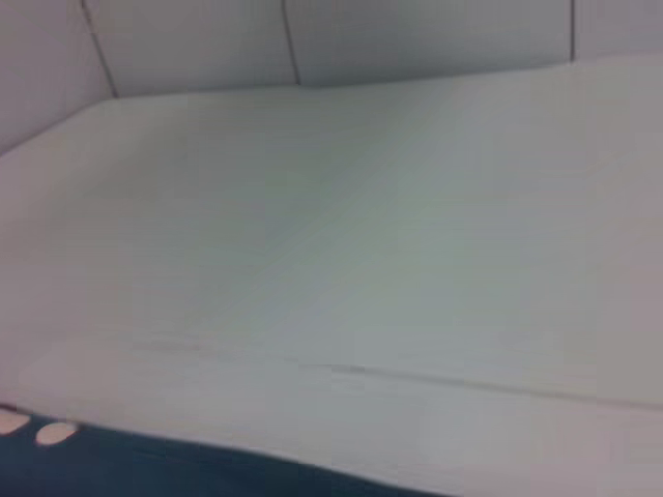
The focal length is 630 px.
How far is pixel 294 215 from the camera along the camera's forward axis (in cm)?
59.4

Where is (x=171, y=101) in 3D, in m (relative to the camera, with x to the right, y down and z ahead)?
(-0.284, -0.258, 1.084)

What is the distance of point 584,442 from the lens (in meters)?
0.306

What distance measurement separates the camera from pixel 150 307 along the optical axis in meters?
0.502

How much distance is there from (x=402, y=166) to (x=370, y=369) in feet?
1.009

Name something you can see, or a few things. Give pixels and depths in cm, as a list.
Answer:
- tabletop [364, 259]: 49.8 cm
- wall [311, 40]: 94.4 cm
- blue shirt [155, 466]: 34.3 cm

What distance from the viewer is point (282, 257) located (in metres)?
0.528

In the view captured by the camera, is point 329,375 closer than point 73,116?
Yes

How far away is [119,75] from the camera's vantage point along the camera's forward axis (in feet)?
3.748

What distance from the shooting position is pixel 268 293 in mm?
483

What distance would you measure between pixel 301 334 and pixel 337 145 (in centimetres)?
35.8

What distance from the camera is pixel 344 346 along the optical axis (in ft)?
1.336

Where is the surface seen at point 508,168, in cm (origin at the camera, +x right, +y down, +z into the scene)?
(16.0, -7.8, 58.7)

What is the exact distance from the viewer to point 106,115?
1.100m

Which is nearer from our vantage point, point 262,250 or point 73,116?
point 262,250

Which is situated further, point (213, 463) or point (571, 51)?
point (571, 51)

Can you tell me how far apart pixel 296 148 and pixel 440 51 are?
269mm

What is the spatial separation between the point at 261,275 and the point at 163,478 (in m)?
0.204
